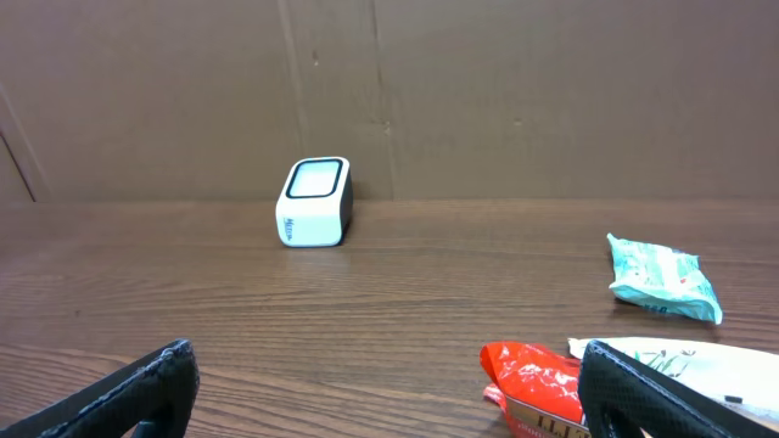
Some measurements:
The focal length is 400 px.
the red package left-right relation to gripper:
right
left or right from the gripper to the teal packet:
right
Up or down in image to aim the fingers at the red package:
down
